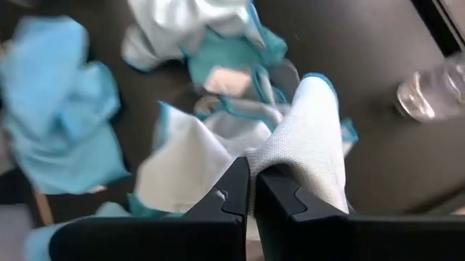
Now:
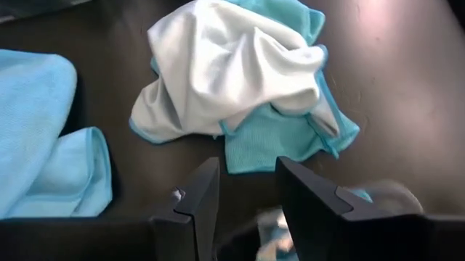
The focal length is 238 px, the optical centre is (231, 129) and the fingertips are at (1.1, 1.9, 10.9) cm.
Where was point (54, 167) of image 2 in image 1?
[81, 86]
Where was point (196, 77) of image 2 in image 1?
[156, 13]
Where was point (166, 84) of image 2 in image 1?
[141, 26]
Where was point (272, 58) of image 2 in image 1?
out of view
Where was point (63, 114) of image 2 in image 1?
[81, 55]
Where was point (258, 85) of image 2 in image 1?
[195, 12]
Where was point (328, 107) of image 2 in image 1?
[255, 28]
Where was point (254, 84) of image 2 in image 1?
[193, 12]
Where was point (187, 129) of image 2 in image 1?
[158, 54]
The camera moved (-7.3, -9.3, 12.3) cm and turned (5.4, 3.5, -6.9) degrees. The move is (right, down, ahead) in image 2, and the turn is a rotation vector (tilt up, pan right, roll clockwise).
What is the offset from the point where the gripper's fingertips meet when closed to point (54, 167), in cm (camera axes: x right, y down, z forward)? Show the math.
In image 1: (81, 86)
Lens distortion: small
Corrected for the turn = (81, 86) rotated by (-5.4, -3.5, 6.9) degrees = (68, 89)
Disparity in y = 89 - 167 = -78 px
Pixels from centre = 89 - 129 = -40 px
Depth = (focal length × move down - pixels from centre × move ahead) / disparity = (238 × (-9.3) - (-40) × 12.3) / (-78) = (-2213.4 - (-492)) / (-78) = -1721.4 / (-78) = 22.1 cm
Right of the camera ≈ -16.6 cm
Down from the camera ≈ 3.7 cm
From the fingertips = (right, down, depth) - fingertips = (-16.6, 3.7, 22.1) - (1.1, 1.9, 10.9) = (-17.7, 1.8, 11.2) cm
Would closing now pinch that exact spot? no
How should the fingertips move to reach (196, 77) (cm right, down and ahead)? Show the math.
In image 1: (156, 13)
Lens distortion: small
Corrected for the turn = (156, 13) rotated by (-5.4, -3.5, 6.9) degrees = (156, 29)
Disparity in y = 29 - 77 = -48 px
Pixels from centre = 29 - 129 = -100 px
Depth = (focal length × move down - pixels from centre × move ahead) / disparity = (238 × (-9.3) - (-100) × 12.3) / (-48) = (-2213.4 - (-1230)) / (-48) = -983.4 / (-48) = 20.5 cm
Right of the camera = (x - centre x) × depth / focal length = (196 - 231) × 20.5 / 238 = -3.0 cm
Down from the camera = (y - centre y) × depth / focal length = (77 - 129) × 20.5 / 238 = -4.5 cm
From the fingertips = (right, down, depth) - fingertips = (-3.0, -4.5, 20.5) - (1.1, 1.9, 10.9) = (-4.1, -6.4, 9.6) cm
Would closing now pinch that exact spot? no
